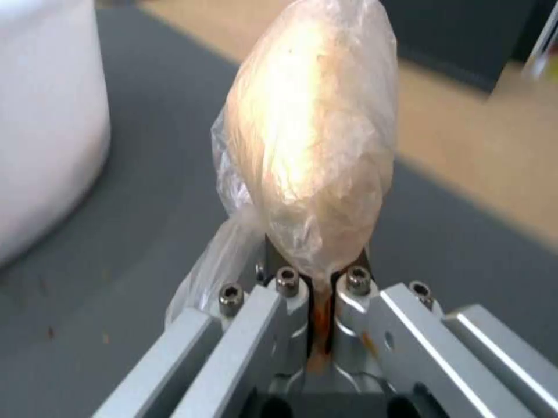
distance the surface at (57, 67) and the surface at (479, 49)
Answer in cm. Format: JSON
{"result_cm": 35.7}
Work out how far the surface at (506, 244) is from the camera's viewpoint. Answer in cm. Format: JSON
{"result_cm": 17.0}
The surface at (479, 49) farther than the surface at (426, 157) by (cm)? Format: JSON
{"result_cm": 7.1}
Okay, the surface at (176, 167) versus the surface at (107, 345): which one's closer to the camera? Format: JSON
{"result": "surface at (107, 345)"}
From where this photo was taken, how far away is the surface at (57, 67) (cm)? Format: JSON
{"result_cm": 14.2}
Could you estimate how far the surface at (508, 278) is from the camera (cm)? Format: JSON
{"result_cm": 15.6}
How far would I have to move to get from the surface at (176, 167) to the surface at (107, 345) in a straight line (cm)? Format: JSON
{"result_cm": 9.9}
